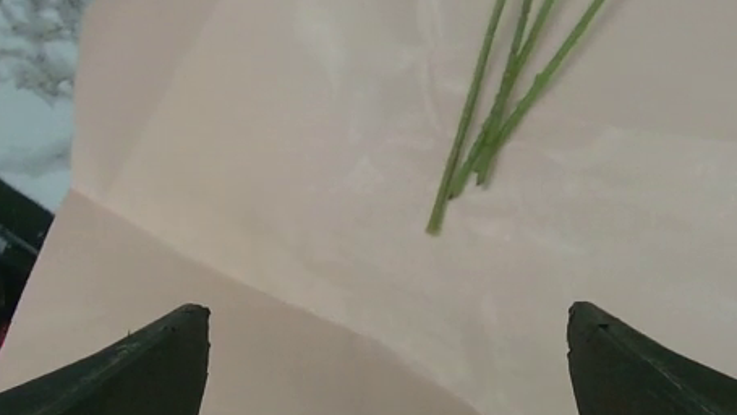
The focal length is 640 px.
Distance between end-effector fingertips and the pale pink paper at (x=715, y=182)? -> Approximately 0.24 meters
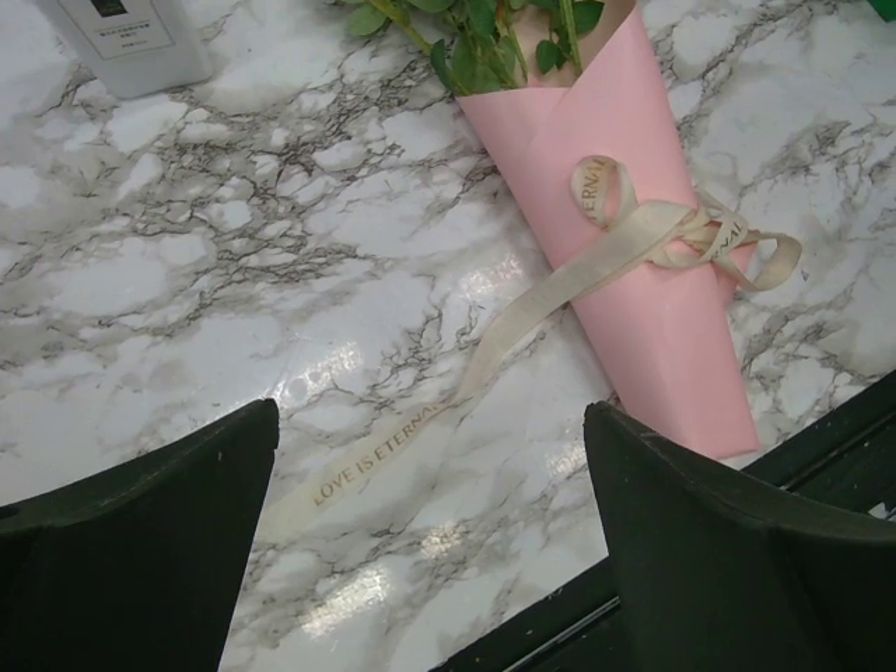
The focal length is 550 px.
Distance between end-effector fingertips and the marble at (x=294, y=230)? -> Approximately 0.30 meters
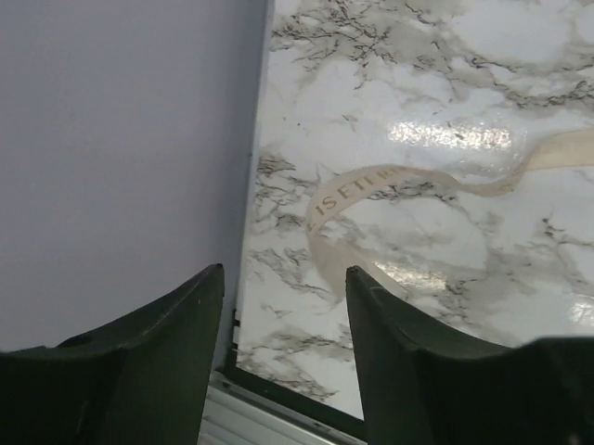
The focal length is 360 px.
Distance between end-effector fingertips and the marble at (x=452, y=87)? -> Approximately 0.22 meters
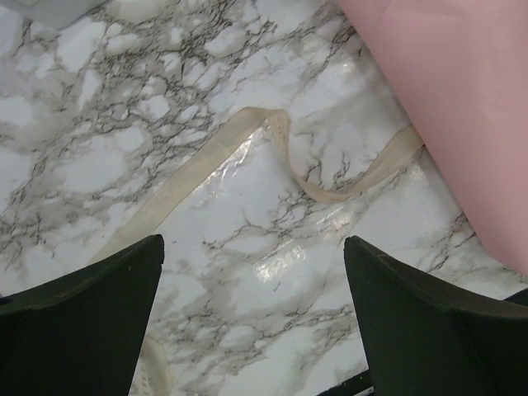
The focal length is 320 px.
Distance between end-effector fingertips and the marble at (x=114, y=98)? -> Approximately 0.25 meters
